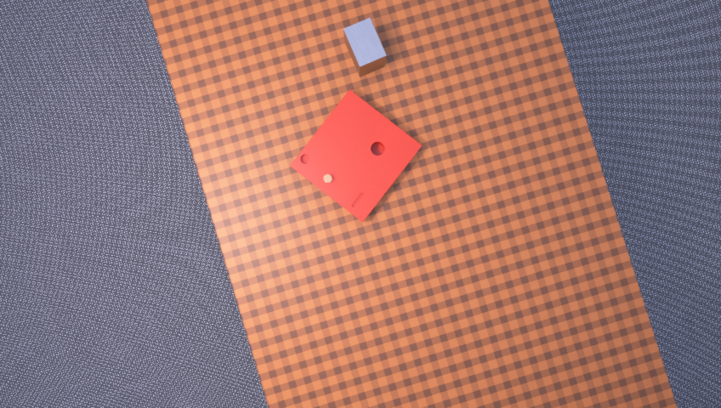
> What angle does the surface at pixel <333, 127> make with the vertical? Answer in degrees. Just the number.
90
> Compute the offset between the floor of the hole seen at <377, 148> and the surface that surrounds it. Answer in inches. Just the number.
0.8
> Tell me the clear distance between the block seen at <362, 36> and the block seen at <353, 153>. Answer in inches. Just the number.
1.5
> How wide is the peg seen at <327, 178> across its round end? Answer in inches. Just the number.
0.6
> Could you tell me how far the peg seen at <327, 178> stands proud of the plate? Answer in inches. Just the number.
0.3
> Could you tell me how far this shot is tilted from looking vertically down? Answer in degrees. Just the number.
1
